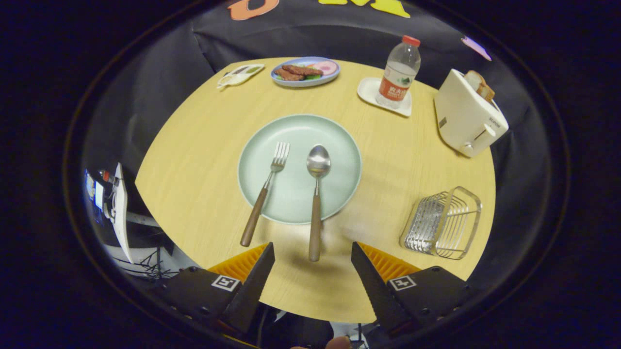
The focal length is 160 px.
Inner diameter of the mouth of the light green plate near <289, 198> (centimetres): 19.2
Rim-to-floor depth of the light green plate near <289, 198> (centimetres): 2.1
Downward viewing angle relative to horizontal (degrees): 69
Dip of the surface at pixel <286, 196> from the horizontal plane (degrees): 3
